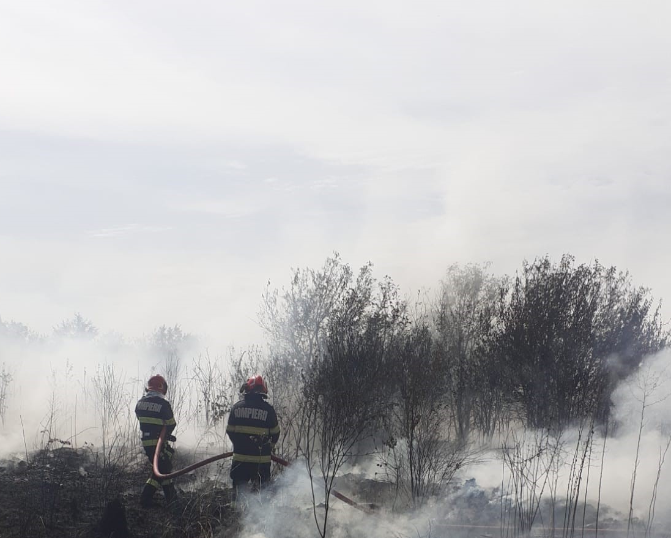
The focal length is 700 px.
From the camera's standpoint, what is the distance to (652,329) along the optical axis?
19292mm

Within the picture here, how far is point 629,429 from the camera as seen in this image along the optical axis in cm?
1442

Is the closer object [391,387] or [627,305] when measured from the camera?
[391,387]

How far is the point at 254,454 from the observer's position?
9.23 meters

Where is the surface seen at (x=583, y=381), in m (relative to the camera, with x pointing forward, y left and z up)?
(13.80, -4.95, -2.24)

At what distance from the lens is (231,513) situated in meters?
9.20

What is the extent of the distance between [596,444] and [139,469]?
29.4 feet

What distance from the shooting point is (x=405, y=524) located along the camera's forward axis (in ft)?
27.9

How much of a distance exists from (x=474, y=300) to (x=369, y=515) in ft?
53.1

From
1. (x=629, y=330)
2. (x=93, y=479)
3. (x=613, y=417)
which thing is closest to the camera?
(x=93, y=479)

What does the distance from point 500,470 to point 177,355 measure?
13910 mm

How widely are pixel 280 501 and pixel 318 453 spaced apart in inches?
200

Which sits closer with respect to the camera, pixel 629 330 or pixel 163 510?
pixel 163 510

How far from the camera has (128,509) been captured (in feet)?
32.8

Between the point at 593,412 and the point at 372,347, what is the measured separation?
443cm

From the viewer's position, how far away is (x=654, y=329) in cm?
1935

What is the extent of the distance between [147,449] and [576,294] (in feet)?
38.4

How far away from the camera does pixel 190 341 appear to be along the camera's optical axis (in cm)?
2838

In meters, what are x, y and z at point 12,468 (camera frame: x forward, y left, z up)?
(13.84, 6.43, -3.98)

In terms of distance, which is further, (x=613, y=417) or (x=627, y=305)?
(x=627, y=305)

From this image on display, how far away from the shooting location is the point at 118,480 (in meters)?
12.5

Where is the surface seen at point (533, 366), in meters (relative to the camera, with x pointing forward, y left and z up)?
(16.92, -4.83, -2.40)

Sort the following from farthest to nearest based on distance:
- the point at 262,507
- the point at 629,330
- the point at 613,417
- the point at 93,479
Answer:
the point at 629,330, the point at 613,417, the point at 93,479, the point at 262,507
